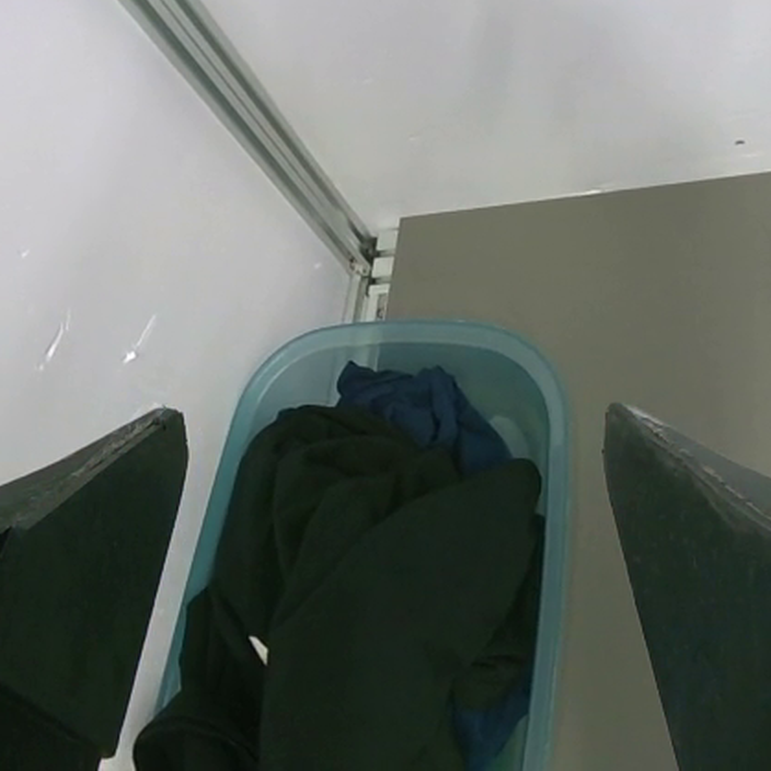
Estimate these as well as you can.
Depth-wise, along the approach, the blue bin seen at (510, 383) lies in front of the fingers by 21.4 centimetres.
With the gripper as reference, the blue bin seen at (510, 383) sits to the right.
